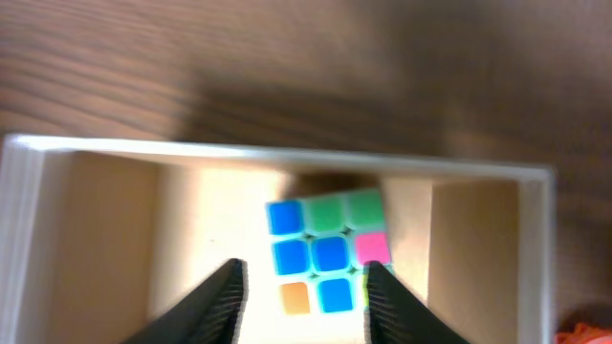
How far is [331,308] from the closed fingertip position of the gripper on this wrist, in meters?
0.057

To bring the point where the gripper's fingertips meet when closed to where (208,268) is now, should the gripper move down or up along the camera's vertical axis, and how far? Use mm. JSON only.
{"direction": "down", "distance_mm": 29}

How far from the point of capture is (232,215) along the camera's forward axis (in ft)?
0.674

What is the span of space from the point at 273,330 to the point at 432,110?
0.178 meters

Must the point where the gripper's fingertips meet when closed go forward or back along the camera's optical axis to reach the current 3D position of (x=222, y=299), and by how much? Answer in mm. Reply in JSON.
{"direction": "back", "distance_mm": 23}

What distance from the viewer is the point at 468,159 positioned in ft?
0.665

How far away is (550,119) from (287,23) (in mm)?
187

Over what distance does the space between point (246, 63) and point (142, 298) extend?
167mm

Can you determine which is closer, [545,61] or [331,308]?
[331,308]

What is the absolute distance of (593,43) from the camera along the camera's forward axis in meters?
0.204

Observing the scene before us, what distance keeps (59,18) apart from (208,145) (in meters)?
0.147

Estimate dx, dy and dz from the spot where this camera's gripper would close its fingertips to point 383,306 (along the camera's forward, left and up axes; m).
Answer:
(-0.021, -0.020, 0.002)

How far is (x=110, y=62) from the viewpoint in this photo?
0.219 meters

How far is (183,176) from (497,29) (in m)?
0.235

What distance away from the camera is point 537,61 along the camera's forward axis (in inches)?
8.07

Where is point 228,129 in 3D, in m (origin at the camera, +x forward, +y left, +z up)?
(0.212, 0.051, 0.028)

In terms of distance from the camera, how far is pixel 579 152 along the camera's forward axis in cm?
19.9

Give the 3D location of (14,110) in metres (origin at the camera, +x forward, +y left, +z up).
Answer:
(0.220, 0.207, 0.043)

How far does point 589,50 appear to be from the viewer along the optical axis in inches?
8.02

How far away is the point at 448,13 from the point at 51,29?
0.929 ft

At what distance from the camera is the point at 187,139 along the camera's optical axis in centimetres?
21.3

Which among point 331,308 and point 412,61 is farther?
point 412,61

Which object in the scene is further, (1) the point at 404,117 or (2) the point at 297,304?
(1) the point at 404,117

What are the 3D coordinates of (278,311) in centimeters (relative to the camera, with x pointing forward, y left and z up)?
(20.0, 1.6, -9.1)

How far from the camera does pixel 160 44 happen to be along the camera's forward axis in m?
0.218
